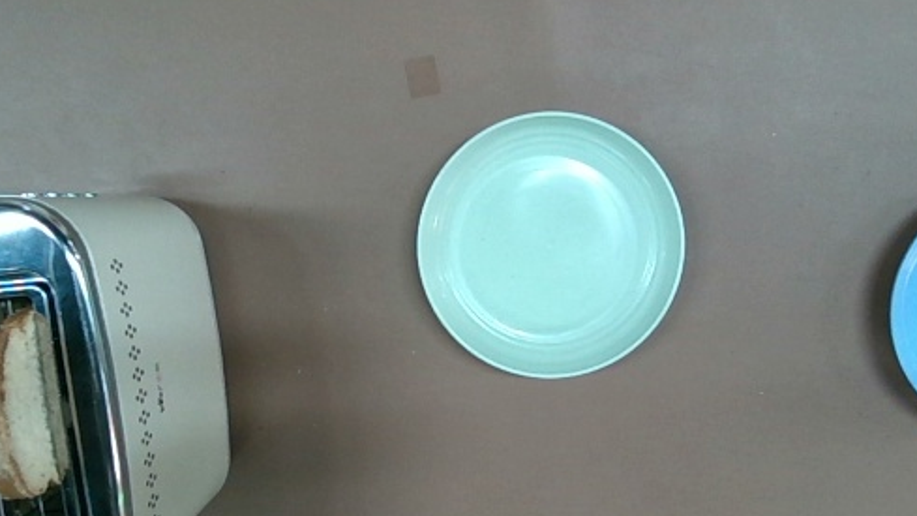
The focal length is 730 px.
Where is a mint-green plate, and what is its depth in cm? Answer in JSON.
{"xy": [552, 244], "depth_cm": 56.0}
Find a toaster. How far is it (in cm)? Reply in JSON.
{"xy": [152, 355], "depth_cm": 45.6}
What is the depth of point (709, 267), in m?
0.565
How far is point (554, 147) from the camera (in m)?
0.548
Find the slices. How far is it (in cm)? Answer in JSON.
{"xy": [23, 404], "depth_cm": 37.6}
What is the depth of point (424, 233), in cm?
54.6
